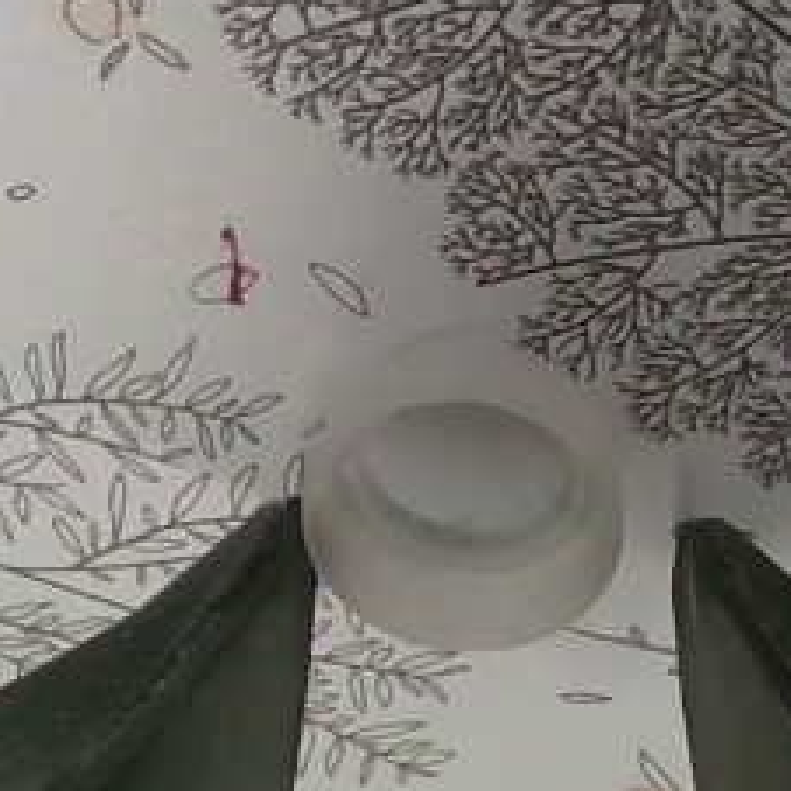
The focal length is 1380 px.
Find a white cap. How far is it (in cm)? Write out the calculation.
Location: (470, 523)
Edges: (306, 490), (621, 490)
Span in the image = 621 - 306 = 315 px
Real span ≈ 3.5 cm
Depth = focal length · real span / span in the image = 1380 · 3.5 / 315 = 15.3 cm
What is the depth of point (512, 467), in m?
0.150
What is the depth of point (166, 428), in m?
0.152
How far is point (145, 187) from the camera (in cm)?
13.8
